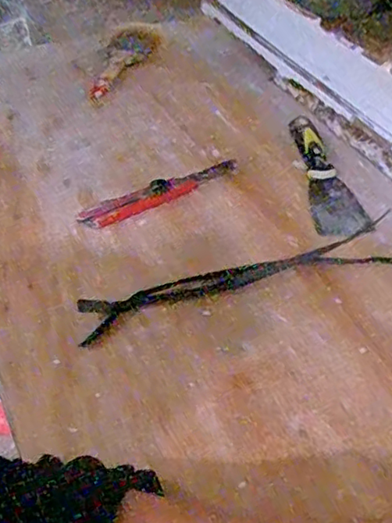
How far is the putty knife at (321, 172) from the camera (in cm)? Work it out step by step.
Opposite edges: (288, 123), (353, 233)
True size across the line of sight ~ 14.2 cm
Size in the image = sqrt((353 - 288)**2 + (233 - 123)**2) = 128 px
Focal length ~ 570 px
Depth = focal length * true size / size in the image = 570 * 14.2 / 128 = 63.2 cm
